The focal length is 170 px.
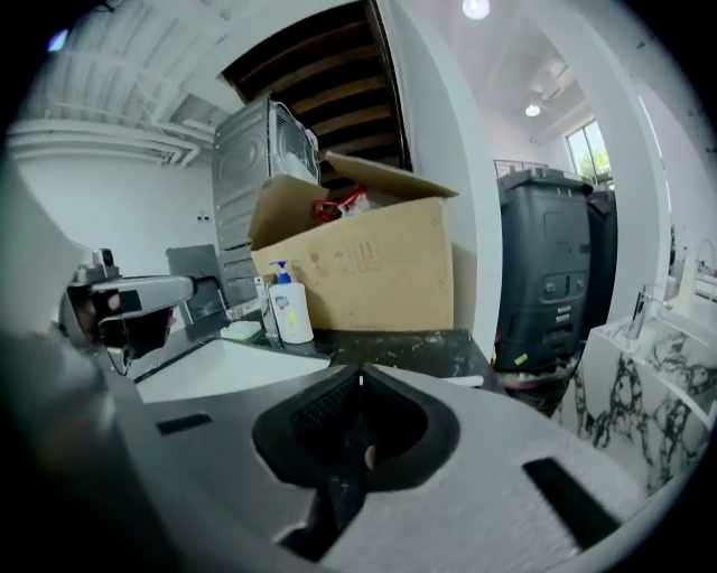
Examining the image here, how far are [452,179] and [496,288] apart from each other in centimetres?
48.5

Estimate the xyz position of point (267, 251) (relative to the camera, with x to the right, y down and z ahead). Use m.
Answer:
(-0.256, -0.084, 0.423)

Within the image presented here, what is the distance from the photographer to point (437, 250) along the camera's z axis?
311mm

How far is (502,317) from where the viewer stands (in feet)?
2.126

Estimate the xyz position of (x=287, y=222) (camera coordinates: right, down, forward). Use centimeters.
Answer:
(-27.4, -22.3, 58.0)

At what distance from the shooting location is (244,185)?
2.279 ft

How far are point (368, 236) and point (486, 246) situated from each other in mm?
432

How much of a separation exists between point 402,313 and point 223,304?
2.357 meters

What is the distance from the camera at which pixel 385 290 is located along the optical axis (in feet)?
1.201

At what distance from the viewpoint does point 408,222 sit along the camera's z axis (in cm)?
30.3

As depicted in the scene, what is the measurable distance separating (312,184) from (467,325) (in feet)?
2.737

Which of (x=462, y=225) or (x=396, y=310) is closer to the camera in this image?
(x=396, y=310)

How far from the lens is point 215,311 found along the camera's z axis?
1.685m

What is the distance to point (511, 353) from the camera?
0.619m

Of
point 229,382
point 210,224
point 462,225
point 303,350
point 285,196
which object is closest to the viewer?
point 229,382

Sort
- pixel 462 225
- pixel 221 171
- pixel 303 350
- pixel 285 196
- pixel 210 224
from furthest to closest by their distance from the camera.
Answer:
1. pixel 210 224
2. pixel 221 171
3. pixel 462 225
4. pixel 285 196
5. pixel 303 350

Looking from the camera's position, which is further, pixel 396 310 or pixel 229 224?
pixel 229 224

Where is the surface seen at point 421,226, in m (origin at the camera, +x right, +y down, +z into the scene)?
(0.114, -0.105, 0.300)

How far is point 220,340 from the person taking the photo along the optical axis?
425mm

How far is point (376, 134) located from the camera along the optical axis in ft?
4.678

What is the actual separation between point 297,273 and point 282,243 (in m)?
0.085

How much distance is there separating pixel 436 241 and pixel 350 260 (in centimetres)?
17.9

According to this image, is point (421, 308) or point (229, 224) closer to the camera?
point (421, 308)
